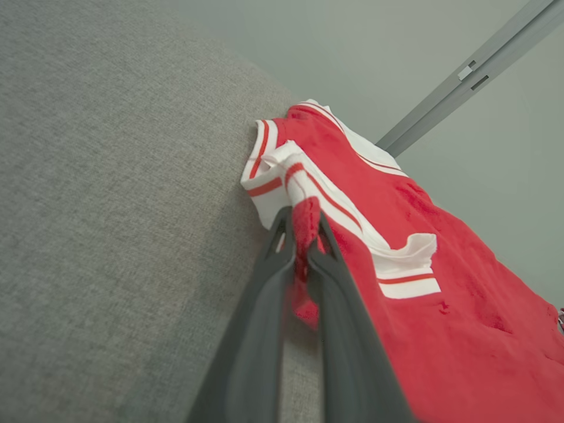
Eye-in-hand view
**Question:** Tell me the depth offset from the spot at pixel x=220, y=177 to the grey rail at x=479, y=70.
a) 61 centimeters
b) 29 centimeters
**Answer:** b)

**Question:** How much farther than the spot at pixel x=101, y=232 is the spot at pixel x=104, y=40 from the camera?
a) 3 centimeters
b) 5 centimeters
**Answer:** b)

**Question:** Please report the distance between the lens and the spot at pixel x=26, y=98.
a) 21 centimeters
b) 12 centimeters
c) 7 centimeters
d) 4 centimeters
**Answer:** b)

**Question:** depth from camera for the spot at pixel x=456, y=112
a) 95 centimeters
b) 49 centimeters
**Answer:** b)

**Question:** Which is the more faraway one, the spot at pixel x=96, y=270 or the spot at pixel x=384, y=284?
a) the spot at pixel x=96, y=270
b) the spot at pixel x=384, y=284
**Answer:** b)

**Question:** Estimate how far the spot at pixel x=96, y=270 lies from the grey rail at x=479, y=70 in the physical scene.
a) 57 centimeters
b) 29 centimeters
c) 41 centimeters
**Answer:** a)

